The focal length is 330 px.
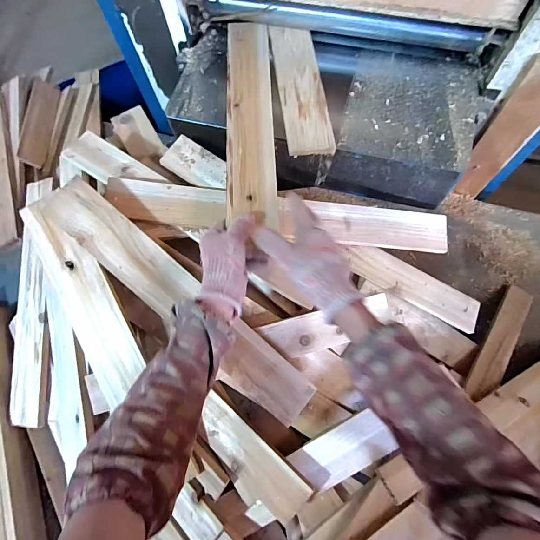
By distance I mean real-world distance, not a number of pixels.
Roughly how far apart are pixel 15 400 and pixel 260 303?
19.85 inches

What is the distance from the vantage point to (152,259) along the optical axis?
518 millimetres

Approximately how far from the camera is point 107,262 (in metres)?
0.51

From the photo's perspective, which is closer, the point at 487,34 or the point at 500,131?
the point at 487,34

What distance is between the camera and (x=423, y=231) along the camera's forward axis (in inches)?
23.63

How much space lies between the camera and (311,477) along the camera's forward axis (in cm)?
51.0

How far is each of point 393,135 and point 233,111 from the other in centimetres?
27.3

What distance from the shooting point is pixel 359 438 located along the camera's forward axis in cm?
52.0

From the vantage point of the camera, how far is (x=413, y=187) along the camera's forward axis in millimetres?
595

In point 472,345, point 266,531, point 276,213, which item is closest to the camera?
point 276,213

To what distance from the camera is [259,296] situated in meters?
0.58

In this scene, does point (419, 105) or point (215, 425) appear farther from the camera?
point (419, 105)

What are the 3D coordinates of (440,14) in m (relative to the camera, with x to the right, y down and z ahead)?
(0.259, -0.389, 0.506)

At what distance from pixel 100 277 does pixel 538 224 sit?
0.90m

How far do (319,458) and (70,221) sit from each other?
0.53m

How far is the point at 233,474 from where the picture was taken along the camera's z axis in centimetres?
51.8

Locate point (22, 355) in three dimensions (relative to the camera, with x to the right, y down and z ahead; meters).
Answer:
(-0.475, 0.164, 0.639)

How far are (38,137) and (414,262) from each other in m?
0.97

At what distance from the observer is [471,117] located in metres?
0.57

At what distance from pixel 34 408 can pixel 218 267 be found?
19.41 inches

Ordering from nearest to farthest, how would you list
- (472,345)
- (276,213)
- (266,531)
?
(276,213), (266,531), (472,345)

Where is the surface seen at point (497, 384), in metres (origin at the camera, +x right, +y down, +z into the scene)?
(0.401, 0.202, 0.588)

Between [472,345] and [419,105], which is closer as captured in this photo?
[419,105]
